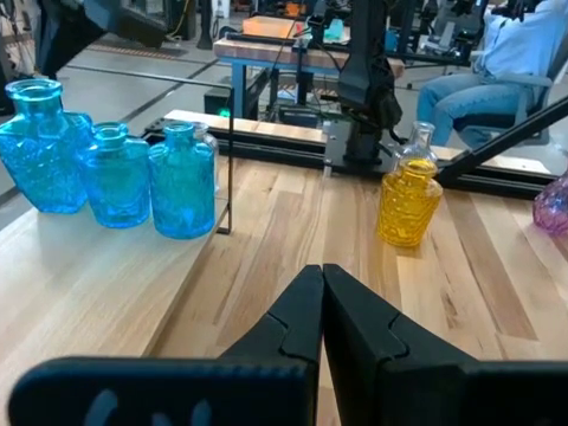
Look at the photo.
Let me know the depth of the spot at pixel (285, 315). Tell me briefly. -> From the lens, the spot at pixel (285, 315) is about 7.2 cm away.
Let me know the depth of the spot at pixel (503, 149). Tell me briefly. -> From the lens, the spot at pixel (503, 149) is about 57.9 cm away.
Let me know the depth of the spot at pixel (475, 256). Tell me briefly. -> From the lens, the spot at pixel (475, 256) is about 47.6 cm away.
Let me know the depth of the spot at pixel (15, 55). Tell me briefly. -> From the lens, the spot at pixel (15, 55) is about 371.9 cm away.
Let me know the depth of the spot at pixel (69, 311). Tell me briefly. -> From the lens, the spot at pixel (69, 311) is about 30.2 cm away.
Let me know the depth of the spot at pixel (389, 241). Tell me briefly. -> From the lens, the spot at pixel (389, 241) is about 48.7 cm away.
